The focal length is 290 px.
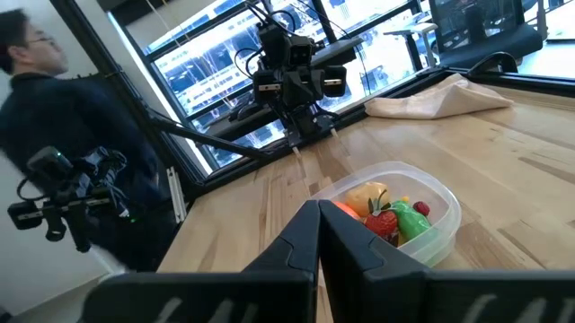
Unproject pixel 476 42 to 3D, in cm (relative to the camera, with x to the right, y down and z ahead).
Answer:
(135.2, -87.7, 209.5)

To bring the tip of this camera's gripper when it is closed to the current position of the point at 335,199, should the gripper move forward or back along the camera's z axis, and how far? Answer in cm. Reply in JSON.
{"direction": "forward", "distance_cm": 28.4}

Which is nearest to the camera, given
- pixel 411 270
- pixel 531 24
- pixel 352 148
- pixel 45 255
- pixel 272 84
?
pixel 411 270

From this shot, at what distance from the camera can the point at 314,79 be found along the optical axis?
0.573m

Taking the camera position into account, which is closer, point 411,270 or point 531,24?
point 411,270

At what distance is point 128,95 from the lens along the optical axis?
67.0 cm

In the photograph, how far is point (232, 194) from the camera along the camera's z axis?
0.720m

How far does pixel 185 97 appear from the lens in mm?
3365

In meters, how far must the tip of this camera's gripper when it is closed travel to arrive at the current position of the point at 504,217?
0.280

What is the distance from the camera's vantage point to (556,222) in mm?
263

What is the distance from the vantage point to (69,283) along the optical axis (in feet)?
7.784

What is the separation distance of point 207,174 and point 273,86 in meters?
0.433

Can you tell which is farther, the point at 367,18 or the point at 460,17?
the point at 367,18

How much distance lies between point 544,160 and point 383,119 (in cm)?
37.4

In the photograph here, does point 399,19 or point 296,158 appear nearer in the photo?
point 296,158

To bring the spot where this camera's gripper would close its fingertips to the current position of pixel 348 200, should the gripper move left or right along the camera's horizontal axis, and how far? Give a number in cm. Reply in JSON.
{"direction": "right", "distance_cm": 6.5}

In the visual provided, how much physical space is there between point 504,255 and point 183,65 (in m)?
3.527

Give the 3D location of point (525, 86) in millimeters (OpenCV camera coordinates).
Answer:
(416, -135, 510)

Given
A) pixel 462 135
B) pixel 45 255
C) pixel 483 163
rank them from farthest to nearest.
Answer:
pixel 45 255, pixel 462 135, pixel 483 163

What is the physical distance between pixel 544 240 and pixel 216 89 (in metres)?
3.418

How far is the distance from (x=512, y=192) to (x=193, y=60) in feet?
11.306

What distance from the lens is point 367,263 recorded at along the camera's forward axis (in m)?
0.061

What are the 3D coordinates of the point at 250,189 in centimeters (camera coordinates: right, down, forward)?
(-9.7, 6.4, 68.6)

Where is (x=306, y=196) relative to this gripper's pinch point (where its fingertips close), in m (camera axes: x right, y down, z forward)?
(0.017, 0.043, 0.420)

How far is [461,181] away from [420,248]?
15.9 centimetres

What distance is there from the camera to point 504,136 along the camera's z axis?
41.3cm

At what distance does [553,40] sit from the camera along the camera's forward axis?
95.75 inches
